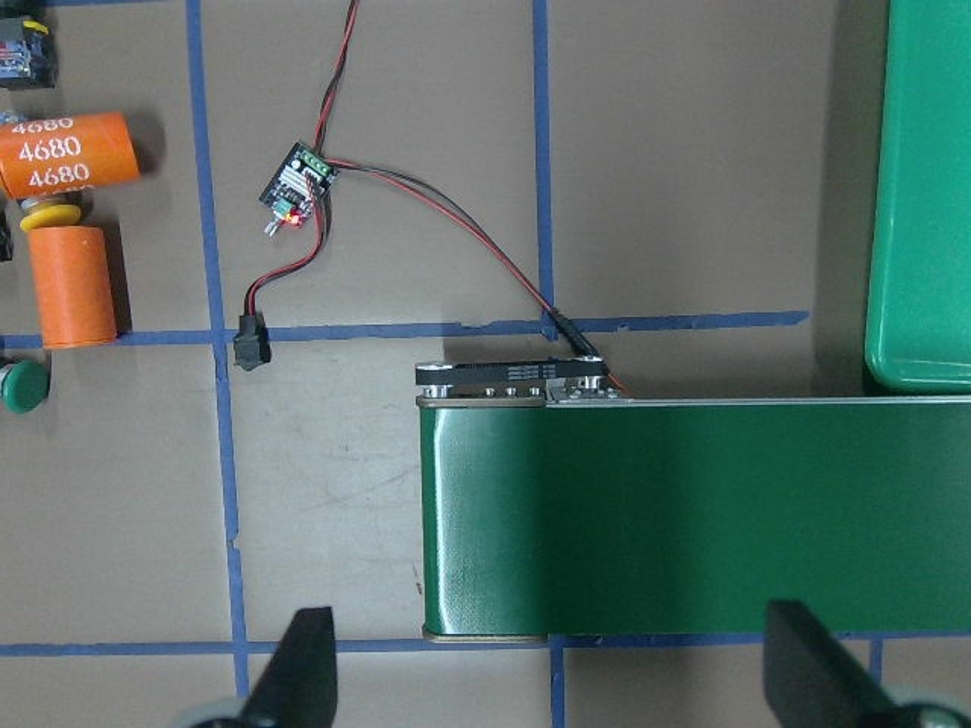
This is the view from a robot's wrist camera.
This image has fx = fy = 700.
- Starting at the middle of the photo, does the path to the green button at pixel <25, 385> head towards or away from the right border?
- Away from
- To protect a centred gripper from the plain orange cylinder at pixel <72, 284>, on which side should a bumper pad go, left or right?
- Left
